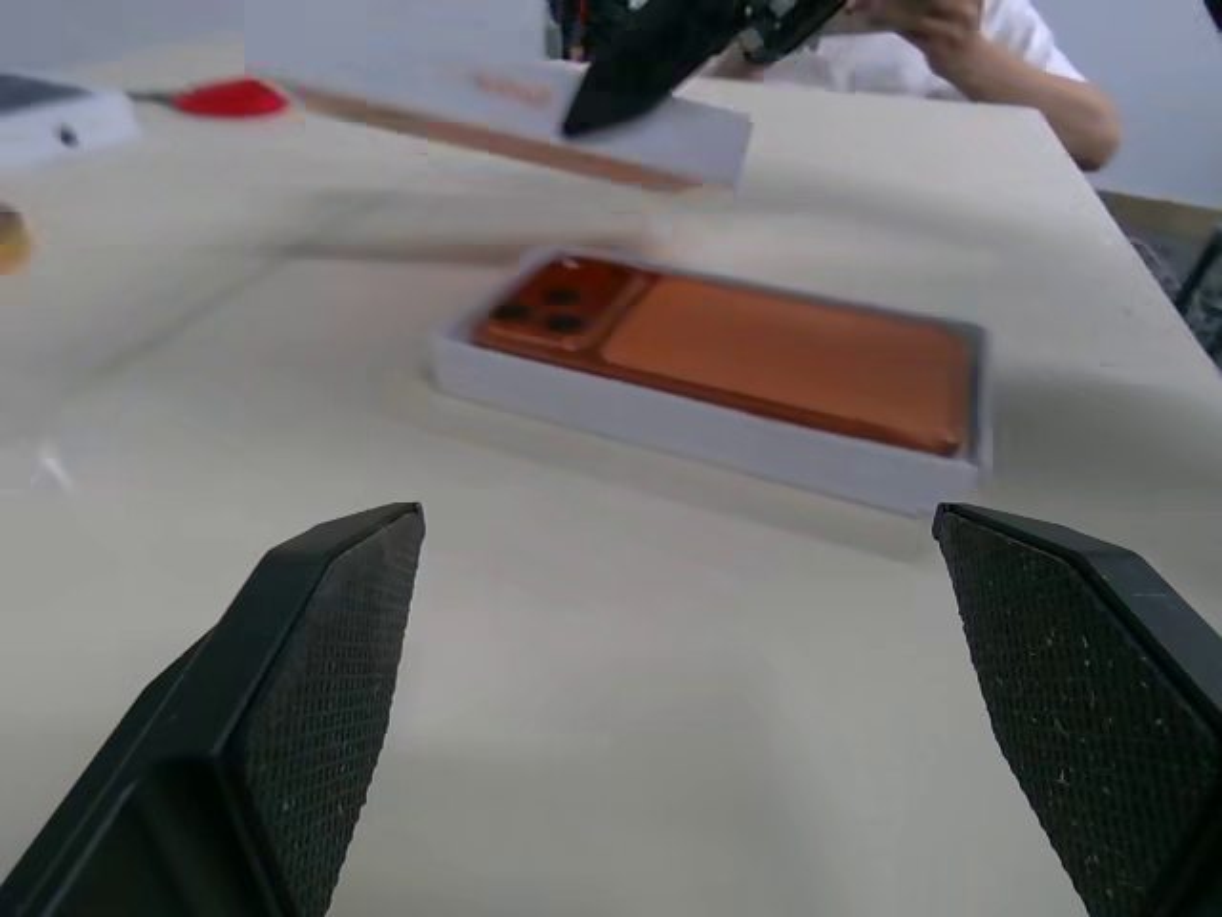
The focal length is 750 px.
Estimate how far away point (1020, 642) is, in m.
0.082
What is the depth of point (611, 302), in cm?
26.5
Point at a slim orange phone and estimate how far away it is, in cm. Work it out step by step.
Position in the image: (669, 319)
Edge pixels: (505, 297), (970, 395)
Size in pixels = √((970 - 505)² + (395 - 297)²) = 475 px
True size ≈ 15.7 cm
Distance = focal length × true size / size in pixels = 750 × 15.7 / 475 = 24.8 cm
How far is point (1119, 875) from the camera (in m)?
0.066
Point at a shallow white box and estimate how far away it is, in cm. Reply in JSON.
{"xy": [867, 472], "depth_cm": 21.3}
